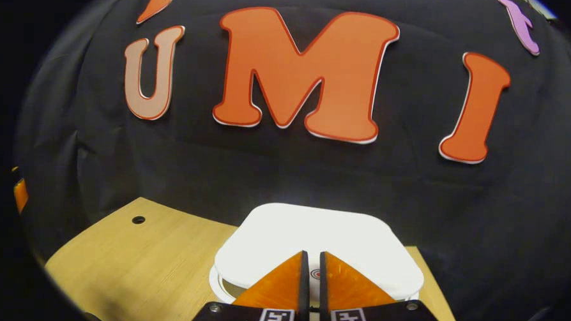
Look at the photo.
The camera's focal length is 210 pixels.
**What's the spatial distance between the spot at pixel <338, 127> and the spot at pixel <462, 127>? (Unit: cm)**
26 centimeters.

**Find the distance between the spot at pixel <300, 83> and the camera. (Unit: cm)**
33 centimeters.

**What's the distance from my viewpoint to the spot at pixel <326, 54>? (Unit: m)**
0.30 meters.

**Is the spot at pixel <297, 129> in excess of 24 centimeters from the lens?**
Yes.

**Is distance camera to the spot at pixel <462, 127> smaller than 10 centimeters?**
No.

